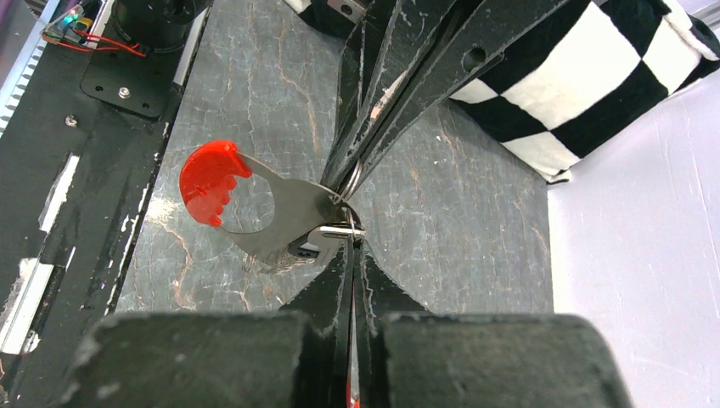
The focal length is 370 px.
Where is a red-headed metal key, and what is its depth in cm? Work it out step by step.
Location: (308, 208)
Opposite edges: (182, 169), (309, 232)
Span in the image = √((309 − 182)² + (232 − 169)²) = 142 px
True span ≈ 6.7 cm
Depth = focal length × true span ÷ span in the image = 370 × 6.7 ÷ 142 = 17.5 cm
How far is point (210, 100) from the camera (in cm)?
41.4
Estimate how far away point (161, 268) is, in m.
0.35
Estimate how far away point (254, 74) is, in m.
0.45
